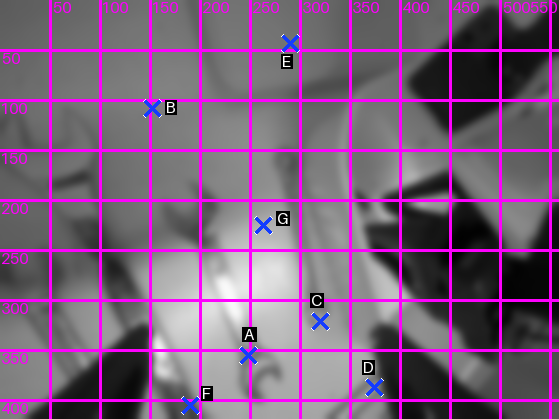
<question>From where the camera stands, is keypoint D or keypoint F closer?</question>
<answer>keypoint F</answer>
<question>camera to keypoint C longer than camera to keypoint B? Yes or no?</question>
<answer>yes</answer>
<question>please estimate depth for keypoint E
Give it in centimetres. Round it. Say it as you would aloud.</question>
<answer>seventeen centimetres</answer>
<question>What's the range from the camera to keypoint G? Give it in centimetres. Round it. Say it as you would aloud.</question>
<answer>nineteen centimetres</answer>
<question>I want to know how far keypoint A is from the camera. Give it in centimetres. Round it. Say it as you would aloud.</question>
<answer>nineteen centimetres</answer>
